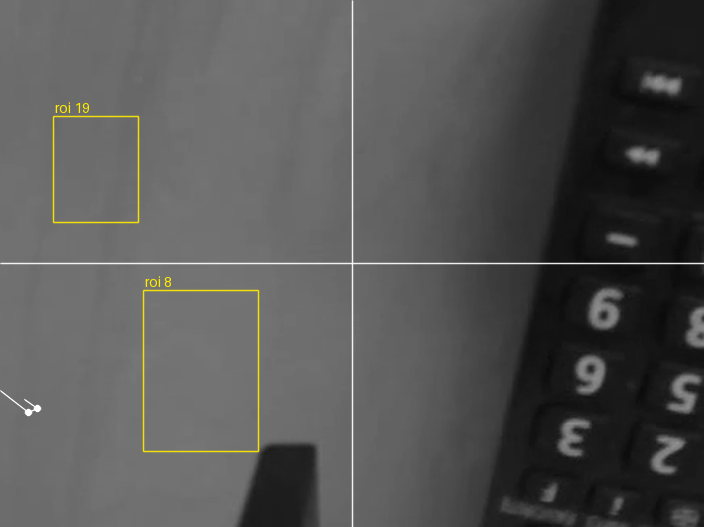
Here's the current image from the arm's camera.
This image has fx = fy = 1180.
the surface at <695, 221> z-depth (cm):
16.7
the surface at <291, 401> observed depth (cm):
21.2
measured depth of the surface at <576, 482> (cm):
18.0
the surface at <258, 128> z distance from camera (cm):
19.8
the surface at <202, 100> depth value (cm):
19.8
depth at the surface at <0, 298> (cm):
21.3
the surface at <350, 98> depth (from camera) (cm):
19.5
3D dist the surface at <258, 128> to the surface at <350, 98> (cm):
1.6
